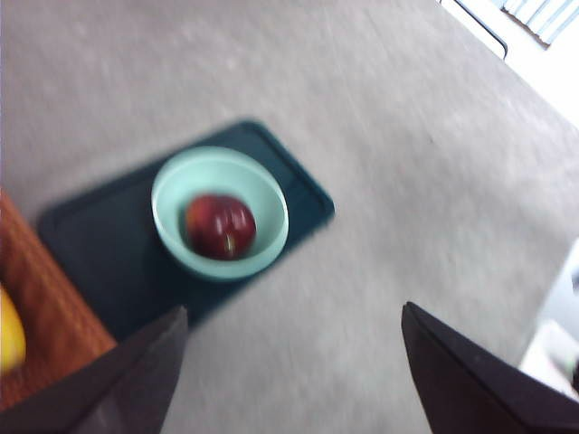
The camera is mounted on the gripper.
The teal bowl at 204,169, left or right of the fingertips, and how much? Use cm.

9.2 cm left

Checking: how far is the teal bowl at 204,169 from my camera right now? Use cm.

About 40.5 cm

